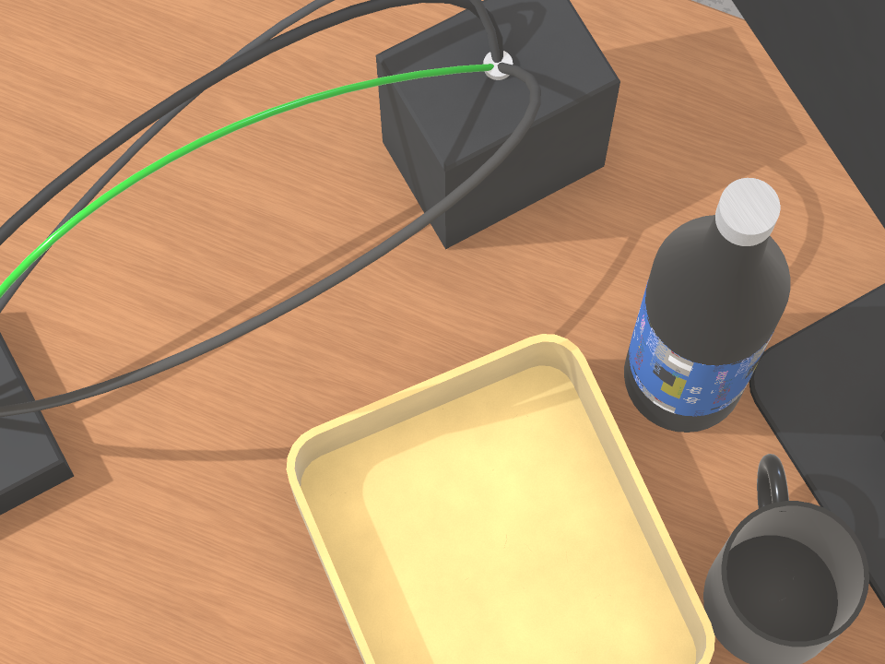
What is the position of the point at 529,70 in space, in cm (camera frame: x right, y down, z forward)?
(5.1, -15.3, 123.2)

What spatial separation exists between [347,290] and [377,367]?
0.181 ft

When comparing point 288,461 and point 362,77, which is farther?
point 362,77

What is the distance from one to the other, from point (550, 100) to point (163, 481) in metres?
0.34

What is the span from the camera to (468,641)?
127.0cm

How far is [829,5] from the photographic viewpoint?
1.11 m

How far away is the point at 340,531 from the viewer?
4.233ft

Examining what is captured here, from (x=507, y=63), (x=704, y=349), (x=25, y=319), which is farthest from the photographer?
(x=25, y=319)

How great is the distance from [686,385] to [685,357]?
0.05 meters

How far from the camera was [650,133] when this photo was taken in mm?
1370

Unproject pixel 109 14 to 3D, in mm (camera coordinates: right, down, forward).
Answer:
(-222, -211, 1397)

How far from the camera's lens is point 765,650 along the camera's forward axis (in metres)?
1.21

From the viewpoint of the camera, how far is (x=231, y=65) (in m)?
1.16

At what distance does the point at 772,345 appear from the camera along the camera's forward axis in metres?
1.33

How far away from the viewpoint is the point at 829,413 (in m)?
1.30

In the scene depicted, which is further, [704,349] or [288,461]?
[288,461]

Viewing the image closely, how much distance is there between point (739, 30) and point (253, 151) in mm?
332

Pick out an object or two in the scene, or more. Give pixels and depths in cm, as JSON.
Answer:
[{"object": "mug", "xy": [784, 577], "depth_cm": 128.0}]
